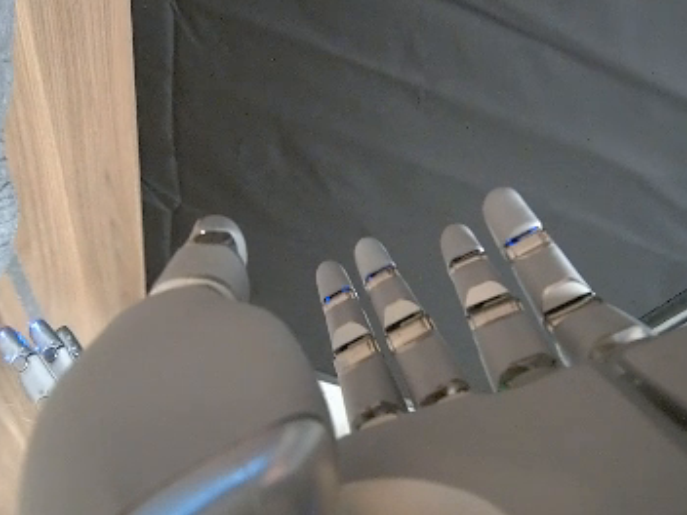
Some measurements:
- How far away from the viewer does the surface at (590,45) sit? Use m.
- roughly 0.445 metres
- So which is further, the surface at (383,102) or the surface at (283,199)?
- the surface at (283,199)
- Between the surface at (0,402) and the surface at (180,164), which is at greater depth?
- the surface at (180,164)
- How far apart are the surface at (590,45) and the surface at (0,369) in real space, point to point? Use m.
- roughly 0.652 metres
